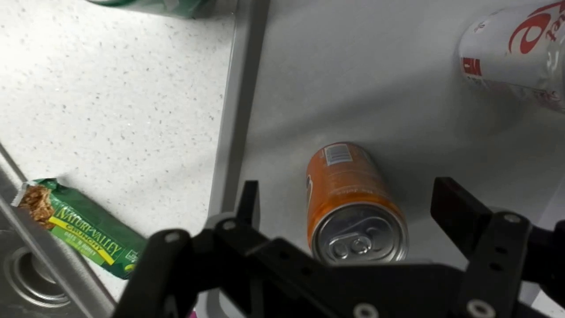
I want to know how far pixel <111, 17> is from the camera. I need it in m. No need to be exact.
0.25
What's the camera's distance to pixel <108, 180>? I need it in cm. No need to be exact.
29
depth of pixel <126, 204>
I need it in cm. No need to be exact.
30
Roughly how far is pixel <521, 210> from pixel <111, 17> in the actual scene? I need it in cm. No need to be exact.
38
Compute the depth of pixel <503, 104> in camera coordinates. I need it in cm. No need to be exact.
26
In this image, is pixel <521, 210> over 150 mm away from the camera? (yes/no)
yes
